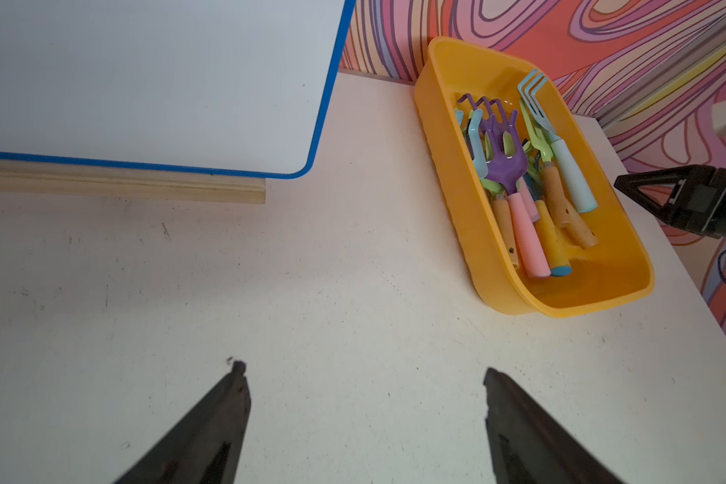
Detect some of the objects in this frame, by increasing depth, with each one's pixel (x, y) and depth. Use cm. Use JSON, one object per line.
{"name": "yellow plastic bin", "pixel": [617, 271], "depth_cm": 38.8}
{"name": "purple garden hand fork", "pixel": [507, 170], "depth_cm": 41.0}

